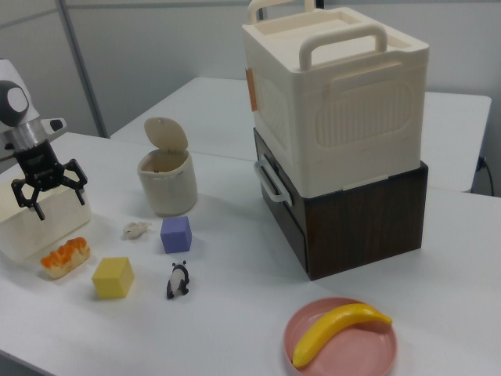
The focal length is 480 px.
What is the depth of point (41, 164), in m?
1.005
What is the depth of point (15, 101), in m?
0.896
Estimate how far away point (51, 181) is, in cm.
104.6
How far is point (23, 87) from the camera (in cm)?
96.9
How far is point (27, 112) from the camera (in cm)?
97.1
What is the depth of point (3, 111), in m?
0.868
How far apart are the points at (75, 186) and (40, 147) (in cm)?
11.6
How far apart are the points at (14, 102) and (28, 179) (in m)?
0.203
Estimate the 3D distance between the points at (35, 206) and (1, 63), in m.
0.311
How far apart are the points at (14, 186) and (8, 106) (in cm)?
22.1
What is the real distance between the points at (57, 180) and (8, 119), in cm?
19.9
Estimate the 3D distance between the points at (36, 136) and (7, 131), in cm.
5.4
